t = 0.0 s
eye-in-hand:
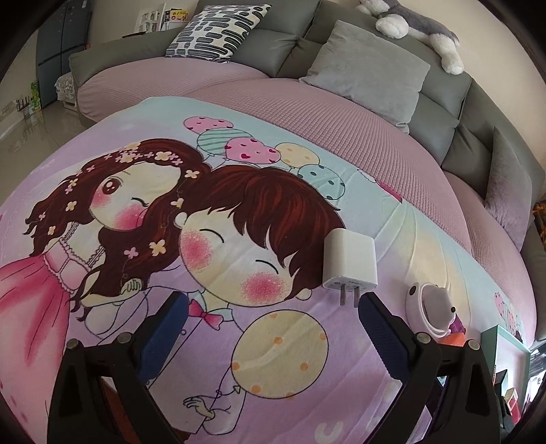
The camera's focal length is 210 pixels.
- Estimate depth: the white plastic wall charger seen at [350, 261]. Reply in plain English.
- The range from the camera to the white plastic wall charger seen at [350, 261] is 0.144 metres.
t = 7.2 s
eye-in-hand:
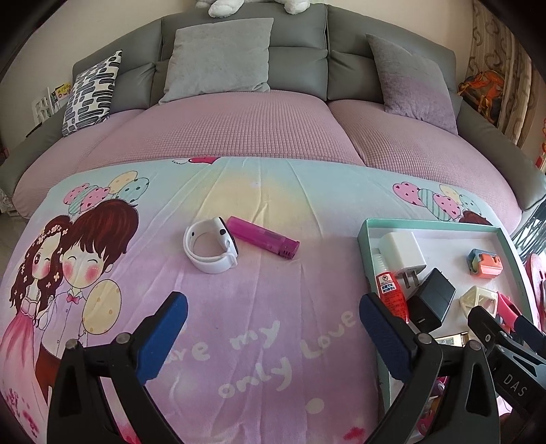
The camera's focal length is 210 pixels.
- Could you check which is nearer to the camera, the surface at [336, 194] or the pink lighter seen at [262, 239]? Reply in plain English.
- Of the surface at [336, 194] and the pink lighter seen at [262, 239], the lower depth value goes to the pink lighter seen at [262, 239].
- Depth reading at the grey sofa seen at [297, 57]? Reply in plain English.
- The depth of the grey sofa seen at [297, 57] is 0.613 metres.
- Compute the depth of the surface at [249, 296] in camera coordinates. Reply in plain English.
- The distance between the lens and the surface at [249, 296] is 0.180 metres.
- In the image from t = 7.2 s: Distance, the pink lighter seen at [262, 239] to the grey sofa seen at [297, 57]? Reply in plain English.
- The 3D distance between the pink lighter seen at [262, 239] and the grey sofa seen at [297, 57] comes to 0.826 metres.
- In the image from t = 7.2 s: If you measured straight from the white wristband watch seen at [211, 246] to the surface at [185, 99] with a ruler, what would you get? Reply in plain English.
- The distance separating the white wristband watch seen at [211, 246] and the surface at [185, 99] is roughly 0.632 metres.
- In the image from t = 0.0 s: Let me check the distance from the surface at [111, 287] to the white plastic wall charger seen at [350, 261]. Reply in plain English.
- The 3D distance between the surface at [111, 287] and the white plastic wall charger seen at [350, 261] comes to 0.172 metres.
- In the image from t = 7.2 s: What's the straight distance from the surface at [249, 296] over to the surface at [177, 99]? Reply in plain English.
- The distance from the surface at [249, 296] to the surface at [177, 99] is 0.732 metres.
